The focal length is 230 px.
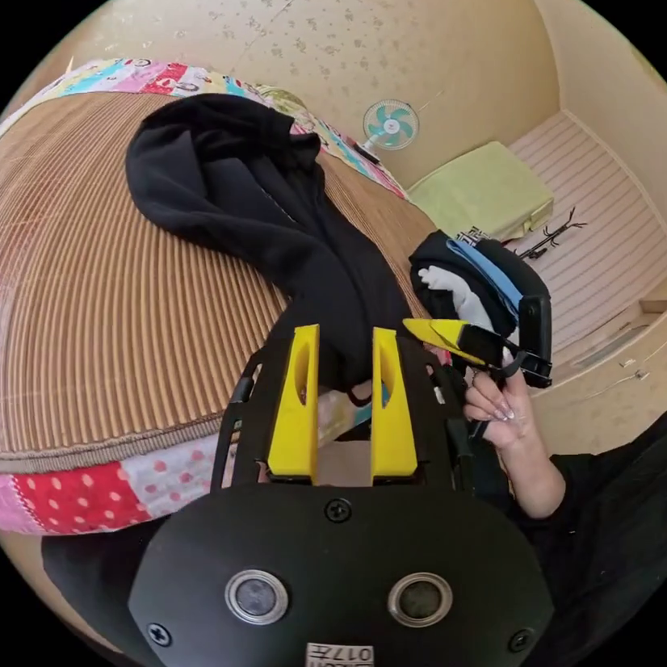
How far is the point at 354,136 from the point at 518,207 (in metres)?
1.424

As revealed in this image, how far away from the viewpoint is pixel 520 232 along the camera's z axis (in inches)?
58.12

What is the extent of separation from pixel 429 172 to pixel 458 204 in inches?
17.69

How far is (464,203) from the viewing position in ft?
5.266

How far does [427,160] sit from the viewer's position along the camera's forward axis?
5.163ft

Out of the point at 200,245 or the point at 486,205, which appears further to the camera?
the point at 486,205

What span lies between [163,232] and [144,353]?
12.9 cm

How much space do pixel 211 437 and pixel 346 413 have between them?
0.494 ft

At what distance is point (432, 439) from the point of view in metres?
0.067

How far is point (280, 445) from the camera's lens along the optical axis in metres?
0.068

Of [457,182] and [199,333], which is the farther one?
[457,182]

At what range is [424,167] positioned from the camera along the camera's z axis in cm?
166.2

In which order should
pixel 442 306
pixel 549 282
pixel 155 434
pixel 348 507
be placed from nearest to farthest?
1. pixel 348 507
2. pixel 155 434
3. pixel 442 306
4. pixel 549 282

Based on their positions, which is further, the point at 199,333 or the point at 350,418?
the point at 350,418

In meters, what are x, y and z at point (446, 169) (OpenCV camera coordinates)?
(1.042, -1.558, 1.650)

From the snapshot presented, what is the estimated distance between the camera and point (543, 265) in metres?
1.488

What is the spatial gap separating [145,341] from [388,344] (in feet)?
0.554

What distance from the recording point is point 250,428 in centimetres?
7.3

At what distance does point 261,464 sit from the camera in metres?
0.063

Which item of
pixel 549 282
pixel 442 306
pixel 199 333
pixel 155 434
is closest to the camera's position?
pixel 155 434

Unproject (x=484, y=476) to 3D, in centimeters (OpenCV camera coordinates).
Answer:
(28.7, 27.6, 32.7)

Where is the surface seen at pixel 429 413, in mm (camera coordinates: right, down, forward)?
(35, 29, 75)

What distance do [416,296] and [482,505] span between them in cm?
52.2
